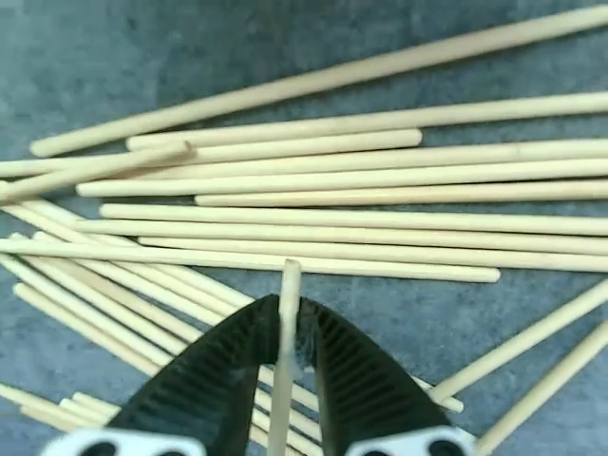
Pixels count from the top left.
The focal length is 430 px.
<question>Taking 0.059 m as the threshold, is the spot at (361, 140) beyond it from the camera?</question>
<answer>yes</answer>
<question>Please tell me whether the spot at (256, 37) or the spot at (583, 384) is farther from the camera.</question>
<answer>spot at (583, 384)</answer>
<question>How far away from the viewer does the spot at (475, 374) sit in m? Leave out the unit.</question>
<answer>0.160</answer>
<question>What's the depth of the spot at (401, 115) in this frame in m? Leave out the unit.</question>
<answer>0.134</answer>
